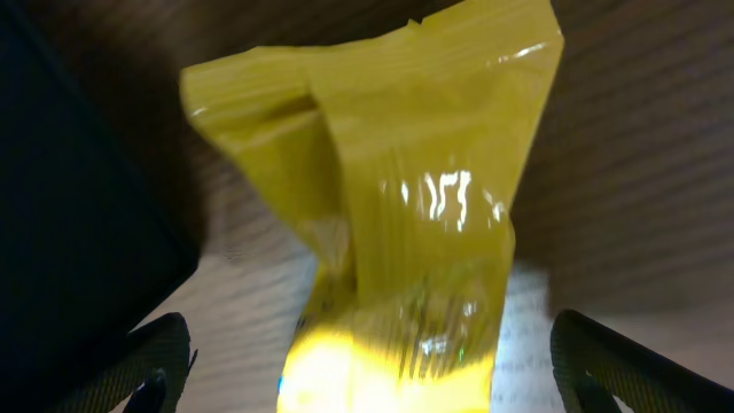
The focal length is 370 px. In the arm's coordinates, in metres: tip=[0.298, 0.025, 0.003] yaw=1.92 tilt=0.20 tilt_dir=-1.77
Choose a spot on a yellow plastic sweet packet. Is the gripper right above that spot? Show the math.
Yellow plastic sweet packet: pixel (373, 130)
Where the gripper would land: (362, 341)
Gap right in the picture: about 0.006 m
Gap up in the picture: about 0.056 m
Picture right, in the arm's axes = (cos(yaw), sin(yaw)) = (cos(1.92), sin(1.92)) = (-0.342, 0.940)
Picture up, in the arm's axes = (-sin(yaw), cos(yaw)) = (-0.940, -0.342)
Move = gap right * picture right + gap up * picture up = 0.006 * (-0.342, 0.940) + 0.056 * (-0.940, -0.342) = (-0.055, -0.014) m
New position = tip + move = (0.298, 0.025) + (-0.055, -0.014) = (0.243, 0.011) m
Distance to move = sqrt((-0.055)^2 + (-0.014)^2) = 0.057 m
Lined up (within 0.02 m)? 0.057 >= 0.02, so no
